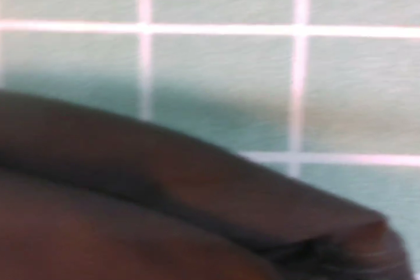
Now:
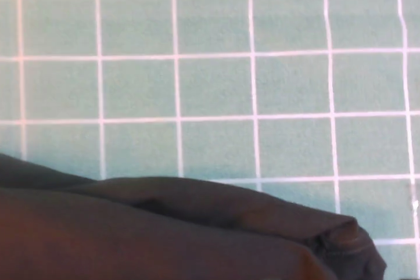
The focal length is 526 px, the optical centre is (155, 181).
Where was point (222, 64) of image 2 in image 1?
out of view
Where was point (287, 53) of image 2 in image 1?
out of view
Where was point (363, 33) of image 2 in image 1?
out of view
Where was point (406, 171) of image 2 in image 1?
out of view
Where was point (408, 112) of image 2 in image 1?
out of view
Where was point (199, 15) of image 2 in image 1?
out of view
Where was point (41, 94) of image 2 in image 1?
out of view
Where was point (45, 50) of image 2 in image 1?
out of view
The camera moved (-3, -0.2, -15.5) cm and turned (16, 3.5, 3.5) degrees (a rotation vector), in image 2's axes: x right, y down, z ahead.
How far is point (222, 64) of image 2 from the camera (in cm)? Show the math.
Match in image 1: out of view, so can't triangulate
Estimated depth ≈ 32.3 cm
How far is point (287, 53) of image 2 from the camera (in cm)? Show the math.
Match in image 1: out of view, so can't triangulate
Estimated depth ≈ 32.5 cm
